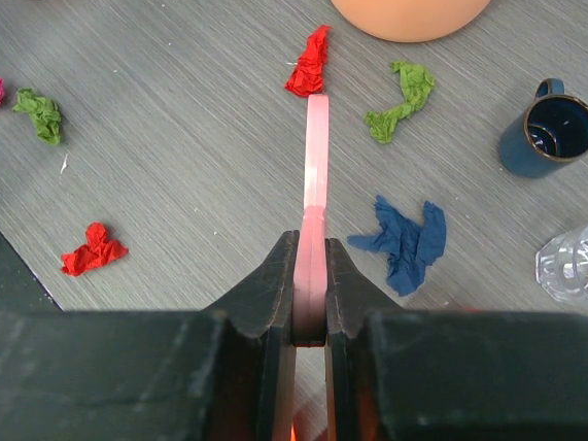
Prompt: Someone says the pink brush at (309, 304) is nearer to the camera than the red scrap at (304, 82). Are they right?
Response: Yes.

Prompt: If the red scrap at (304, 82) were perfectly sharp in this shot, would any blur on the pink brush at (309, 304) come from it being in front of the focus or behind the focus?
Response: In front of the focus.

Prompt: Is the mug at (556, 131) closer to the image's left edge than to its right edge?
Response: No.

Prompt: Turn the image a quarter turn anticlockwise: which of the pink brush at (309, 304) or the red scrap at (304, 82) is then nearer the left-hand edge?
Response: The red scrap.

Prompt: Would a leftward swipe starting at the blue scrap at (414, 245), as seen by the camera, head toward the red scrap at (304, 82)?
Response: Yes.

Prompt: To slide the red scrap at (304, 82) toward the mug at (556, 131), which way should I push it, left or right, from the camera's view?
Response: Right.

